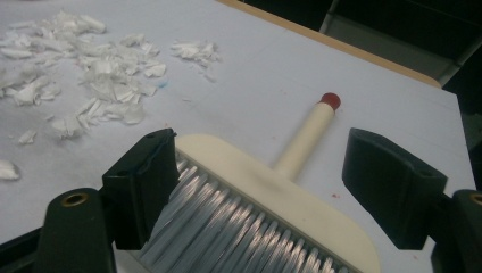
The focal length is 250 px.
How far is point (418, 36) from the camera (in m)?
1.338
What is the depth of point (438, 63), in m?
1.351
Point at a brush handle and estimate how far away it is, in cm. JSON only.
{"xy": [288, 166], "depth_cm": 21.3}
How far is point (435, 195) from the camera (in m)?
0.066
